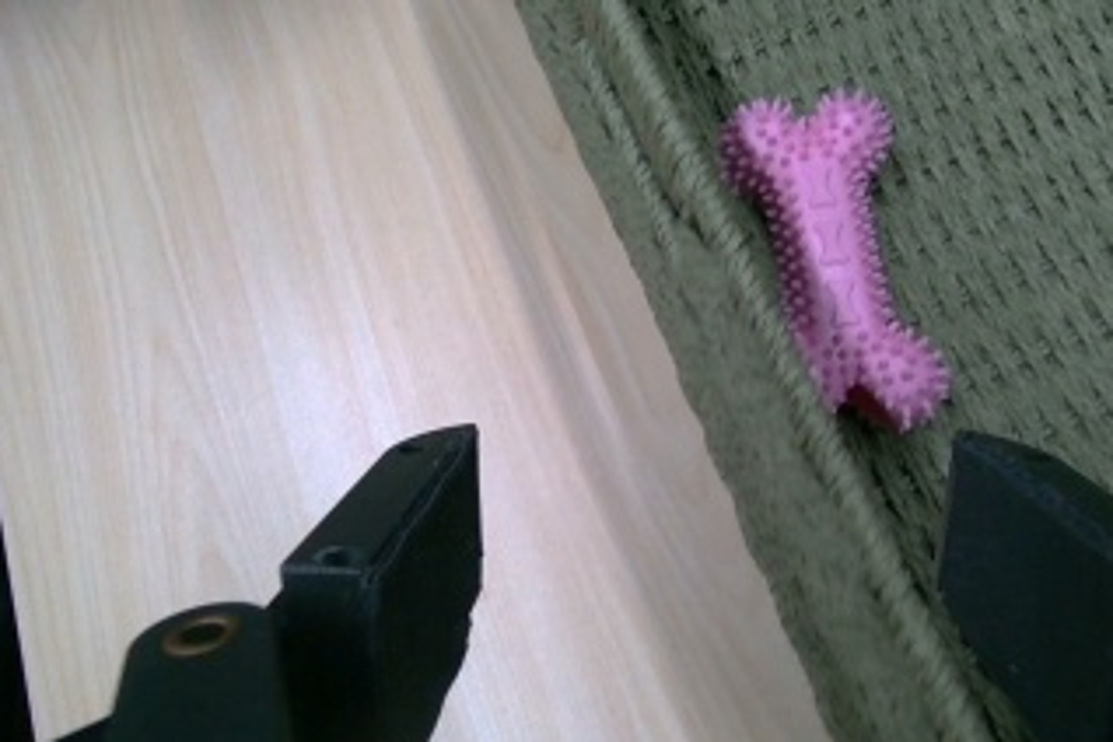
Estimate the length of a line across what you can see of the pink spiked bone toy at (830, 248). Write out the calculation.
Real size: about 9.9 cm
Edges: (802, 121), (868, 414)
Size in the image = sqrt((868 - 802)^2 + (414 - 121)^2) = 300 px
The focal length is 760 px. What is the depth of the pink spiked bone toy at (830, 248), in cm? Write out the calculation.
Distance from the camera = focal length * real size / size in the image = 760 * 9.9 / 300 = 25.1 cm
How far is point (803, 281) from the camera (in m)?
0.24
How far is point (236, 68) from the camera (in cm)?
31.8
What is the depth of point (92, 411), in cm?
28.1
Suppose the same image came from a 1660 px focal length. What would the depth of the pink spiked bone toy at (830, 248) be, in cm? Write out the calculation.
Distance from the camera = focal length * real size / size in the image = 1660 * 9.9 / 300 = 54.8 cm
